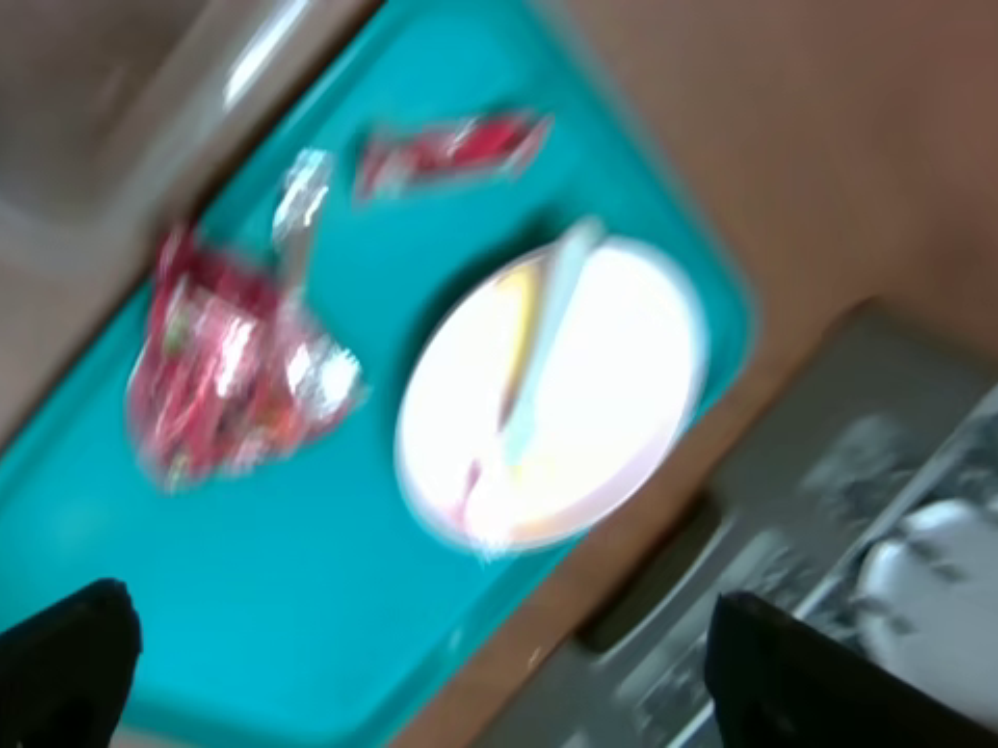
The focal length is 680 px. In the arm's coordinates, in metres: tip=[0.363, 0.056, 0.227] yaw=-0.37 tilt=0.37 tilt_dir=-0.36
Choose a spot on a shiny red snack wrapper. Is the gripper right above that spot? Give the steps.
Shiny red snack wrapper: pixel (244, 385)
Spot straight below the gripper: (229, 234)
Gap right in the image ≈ -0.003 m
Gap up in the image ≈ -0.060 m
Image right, in the arm's axes = (cos(yaw), sin(yaw)) = (cos(-0.37), sin(-0.37)) = (0.932, -0.362)
Image up, in the arm's axes = (-sin(yaw), cos(yaw)) = (0.362, 0.932)
Move = gap right * image right + gap up * image up = -0.003 * (0.932, -0.362) + (-0.060) * (0.362, 0.932) = (-0.025, -0.055) m
Goal = tip + move = (0.363, 0.056) + (-0.025, -0.055) = (0.338, 0.001) m
Length of the move = sqrt((-0.025)^2 + (-0.055)^2) = 0.060 m
Lined up (within 0.02 m)? 0.060 >= 0.02, so no
